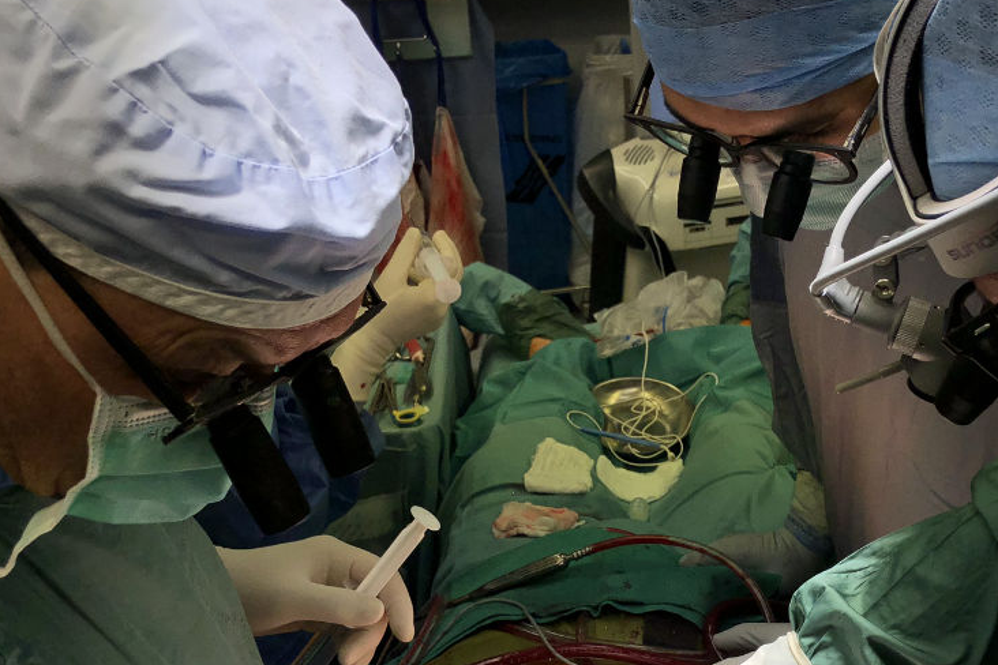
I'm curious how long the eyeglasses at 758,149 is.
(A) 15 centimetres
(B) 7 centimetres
A
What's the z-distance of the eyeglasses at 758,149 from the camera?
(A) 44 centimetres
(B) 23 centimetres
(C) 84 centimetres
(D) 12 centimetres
C
